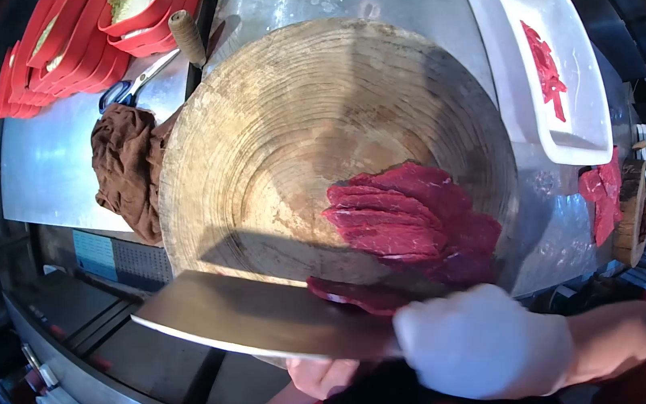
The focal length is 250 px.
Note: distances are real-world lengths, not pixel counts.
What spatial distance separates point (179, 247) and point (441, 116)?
304 millimetres

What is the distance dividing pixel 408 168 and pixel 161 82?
36.5 cm

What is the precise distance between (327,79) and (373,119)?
0.058m

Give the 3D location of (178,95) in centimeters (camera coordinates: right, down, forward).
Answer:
(-20.9, -15.5, 29.1)

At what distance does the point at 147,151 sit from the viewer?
0.936 ft

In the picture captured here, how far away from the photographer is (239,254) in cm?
23.2

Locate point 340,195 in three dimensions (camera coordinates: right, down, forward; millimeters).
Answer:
(15, -6, 215)

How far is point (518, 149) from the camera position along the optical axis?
0.337 metres

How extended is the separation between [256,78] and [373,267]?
8.52 inches

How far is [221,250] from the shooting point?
23.1 cm

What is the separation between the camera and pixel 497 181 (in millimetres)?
231

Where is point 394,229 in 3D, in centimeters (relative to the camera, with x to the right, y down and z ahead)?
(6.1, 2.4, 20.6)

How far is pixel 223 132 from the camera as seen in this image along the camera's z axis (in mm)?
215

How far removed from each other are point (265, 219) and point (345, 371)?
0.152 metres

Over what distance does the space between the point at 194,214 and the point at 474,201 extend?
0.294 meters

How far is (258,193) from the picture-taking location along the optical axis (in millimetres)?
226

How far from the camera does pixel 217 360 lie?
78.7 cm

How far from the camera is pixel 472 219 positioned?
0.231m
